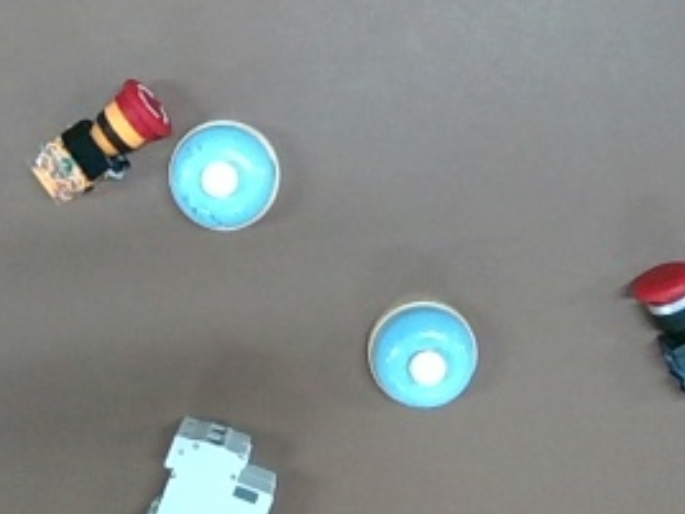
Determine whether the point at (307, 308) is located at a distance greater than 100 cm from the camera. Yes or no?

No.

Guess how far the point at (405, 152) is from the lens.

Approximately 57.7 cm.

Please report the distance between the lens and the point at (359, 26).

Approximately 56.5 cm.

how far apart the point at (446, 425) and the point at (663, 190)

Approximately 19.0 cm.

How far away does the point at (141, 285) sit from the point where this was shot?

Approximately 59.0 cm.

